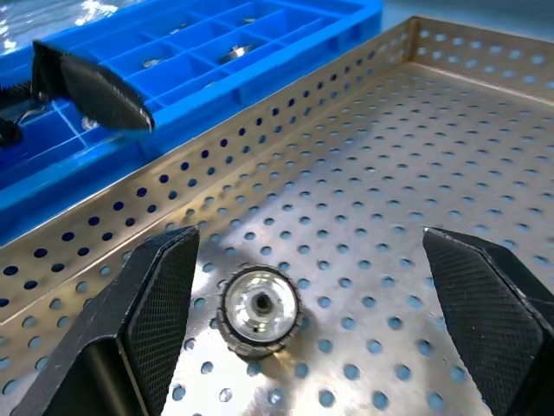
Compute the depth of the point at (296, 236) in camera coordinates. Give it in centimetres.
19.3 centimetres
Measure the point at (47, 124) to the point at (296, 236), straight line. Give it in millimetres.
202 millimetres
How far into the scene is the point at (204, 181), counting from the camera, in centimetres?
22.5 centimetres
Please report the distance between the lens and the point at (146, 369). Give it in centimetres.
6.5 centimetres
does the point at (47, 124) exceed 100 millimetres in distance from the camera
Yes
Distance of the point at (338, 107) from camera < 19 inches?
Yes
